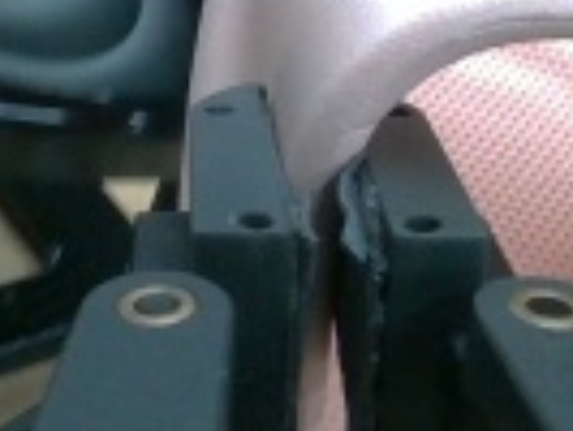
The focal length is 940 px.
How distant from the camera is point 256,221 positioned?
86 millimetres

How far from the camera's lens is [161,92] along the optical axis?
0.873 feet

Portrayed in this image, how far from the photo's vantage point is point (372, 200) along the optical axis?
0.093 m

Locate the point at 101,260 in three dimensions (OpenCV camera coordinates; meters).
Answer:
(-0.068, 0.017, 0.341)

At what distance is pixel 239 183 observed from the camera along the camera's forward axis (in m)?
0.092

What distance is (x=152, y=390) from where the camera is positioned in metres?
0.066

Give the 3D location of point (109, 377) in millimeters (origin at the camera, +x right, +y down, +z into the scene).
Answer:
(-13, 12, 67)

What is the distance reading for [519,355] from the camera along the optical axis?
7.2cm

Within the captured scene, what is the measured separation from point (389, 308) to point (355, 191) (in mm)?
17

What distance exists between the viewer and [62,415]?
2.49 inches

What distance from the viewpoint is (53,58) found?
0.835ft

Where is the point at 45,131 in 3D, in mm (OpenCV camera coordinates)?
(-63, -22, 240)

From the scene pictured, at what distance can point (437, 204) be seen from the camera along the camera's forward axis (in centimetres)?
8.9
